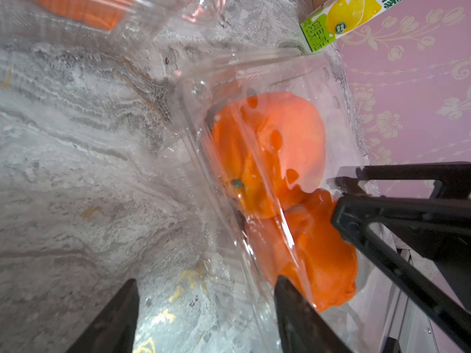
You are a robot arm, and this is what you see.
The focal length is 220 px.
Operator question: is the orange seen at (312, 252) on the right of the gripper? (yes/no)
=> Yes
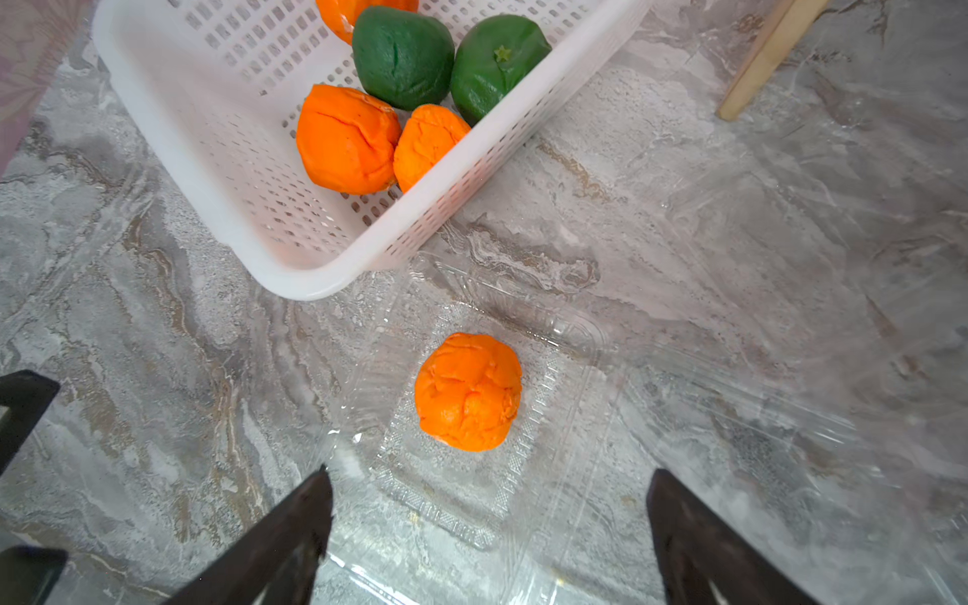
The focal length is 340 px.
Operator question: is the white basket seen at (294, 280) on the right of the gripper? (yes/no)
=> No
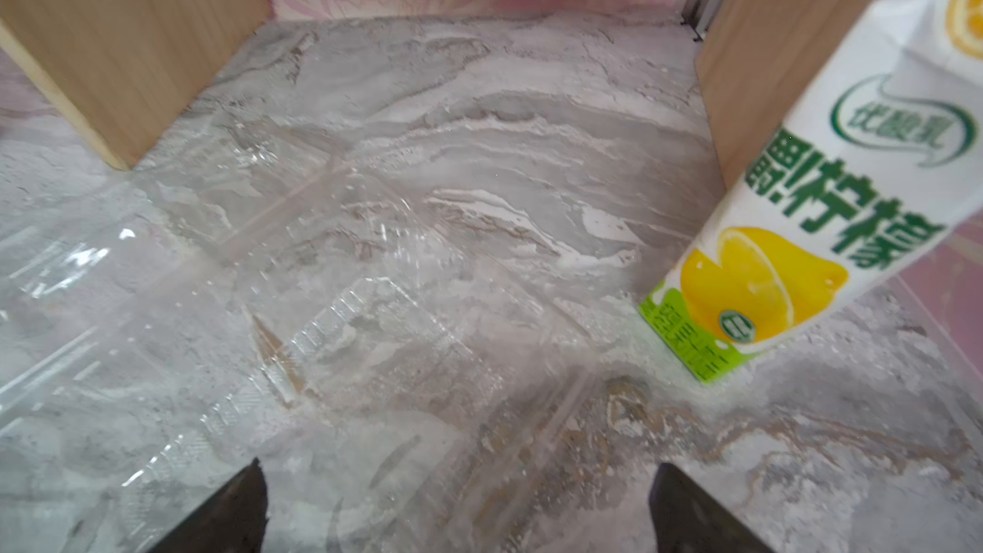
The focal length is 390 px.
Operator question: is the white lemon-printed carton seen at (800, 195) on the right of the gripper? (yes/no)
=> Yes
